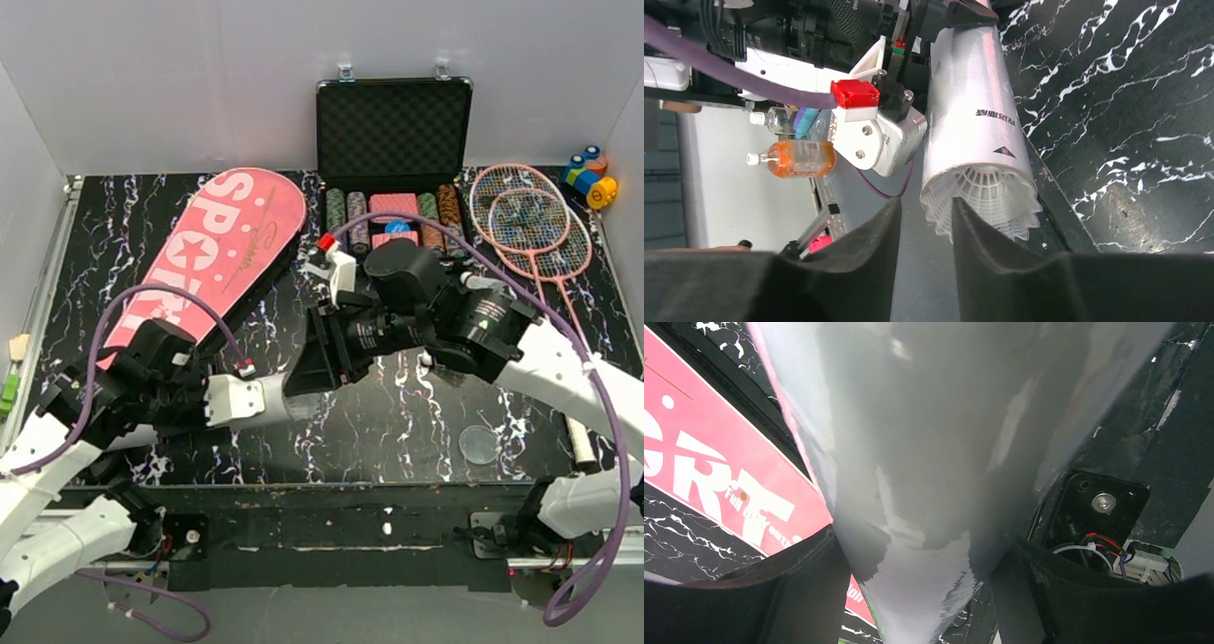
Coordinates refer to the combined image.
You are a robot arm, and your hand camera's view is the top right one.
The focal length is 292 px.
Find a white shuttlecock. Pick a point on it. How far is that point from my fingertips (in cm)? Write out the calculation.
Where the fingertips would meet: pixel (926, 203), depth ≈ 14.9 cm
White shuttlecock: pixel (993, 194), depth ≈ 18.6 cm
Forward = object depth - fingertip depth = 18.6 - 14.9 = 3.7 cm
Right of the fingertips ≈ 4.3 cm
Down from the fingertips ≈ 0.0 cm
Straight-line distance = sqrt(forward^2 + right^2 + down^2) = sqrt(3.7^2 + 4.3^2 + 0.0^2) = 5.7 cm
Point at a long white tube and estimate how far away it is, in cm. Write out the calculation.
Pixel: (973, 101)
Edges: (925, 147), (1019, 127)
Size in pixels = sqrt((1019 - 925)^2 + (147 - 127)^2) = 96 px
Actual size ≈ 5.7 cm
Depth = focal length * actual size / size in pixels = 292 * 5.7 / 96 = 17.3 cm
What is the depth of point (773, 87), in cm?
11.5
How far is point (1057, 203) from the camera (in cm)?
38.3
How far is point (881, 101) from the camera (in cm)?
14.6
